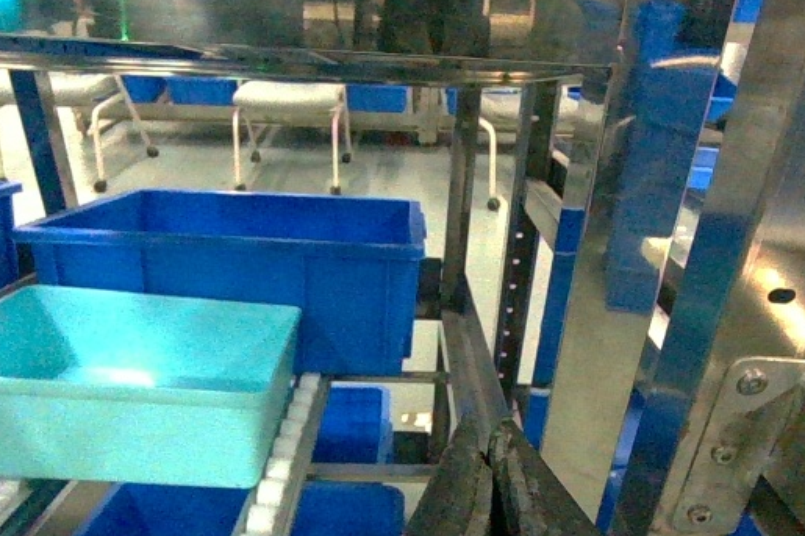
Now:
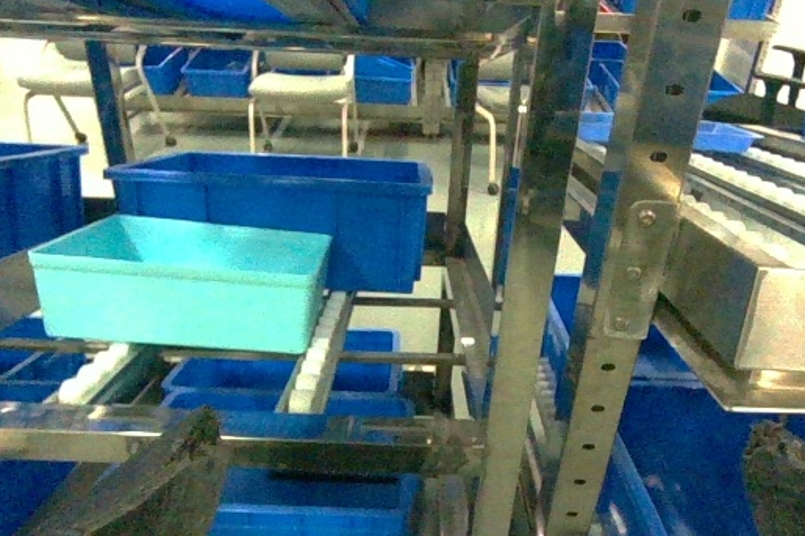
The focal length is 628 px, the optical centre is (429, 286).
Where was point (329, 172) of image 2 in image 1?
[305, 213]
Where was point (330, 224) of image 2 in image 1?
[299, 292]
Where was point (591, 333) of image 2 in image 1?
[654, 525]
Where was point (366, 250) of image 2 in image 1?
[343, 325]
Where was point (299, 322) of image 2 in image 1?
[247, 452]
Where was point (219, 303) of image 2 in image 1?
[139, 429]
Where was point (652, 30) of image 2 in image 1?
[792, 101]
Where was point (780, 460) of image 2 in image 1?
on the gripper
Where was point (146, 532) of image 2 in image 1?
on the gripper
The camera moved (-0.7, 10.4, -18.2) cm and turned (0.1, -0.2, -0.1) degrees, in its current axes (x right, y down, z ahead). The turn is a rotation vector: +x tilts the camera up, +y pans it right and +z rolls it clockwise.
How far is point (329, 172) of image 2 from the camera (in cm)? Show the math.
In image 1: (305, 213)
Lens distortion: small
Corrected for the turn = (305, 213) rotated by (-0.1, 0.2, 0.1) degrees = (307, 214)
Disparity in y = 214 - 172 = 42 px
Pixels from centre = 214 - 286 = -72 px
Depth = (focal length × move down - pixels from centre × move ahead) / disparity = (628 × 10.4 - (-72) × (-18.2)) / 42 = (6531.2 - 1310.4) / 42 = 5220.8 / 42 = 124.3 cm
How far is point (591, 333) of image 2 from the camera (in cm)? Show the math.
In image 1: (654, 525)
Lens distortion: small
Corrected for the turn = (654, 525) rotated by (-0.1, 0.2, 0.1) degrees = (656, 527)
Disparity in y = 527 - 333 = 194 px
Pixels from centre = 527 - 286 = 241 px
Depth = (focal length × move down - pixels from centre × move ahead) / disparity = (628 × 10.4 - 241 × (-18.2)) / 194 = (6531.2 - (-4386.2)) / 194 = 10917.4 / 194 = 56.3 cm
